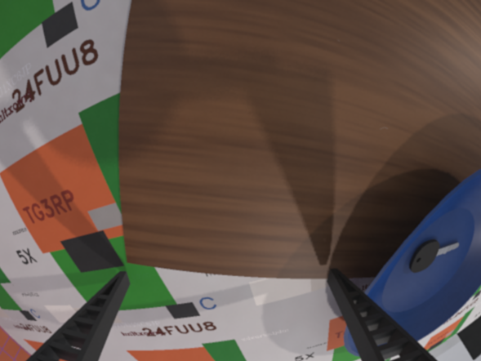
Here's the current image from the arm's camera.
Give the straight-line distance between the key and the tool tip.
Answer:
13.4 centimetres
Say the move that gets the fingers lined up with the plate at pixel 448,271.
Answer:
18.7 centimetres to the right and 2.4 centimetres down
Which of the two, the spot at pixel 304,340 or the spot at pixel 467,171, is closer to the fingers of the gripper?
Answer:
The spot at pixel 304,340
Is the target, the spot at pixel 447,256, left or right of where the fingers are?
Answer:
Right
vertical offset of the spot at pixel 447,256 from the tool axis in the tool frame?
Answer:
0.6 centimetres down
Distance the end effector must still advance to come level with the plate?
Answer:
0.7 centimetres
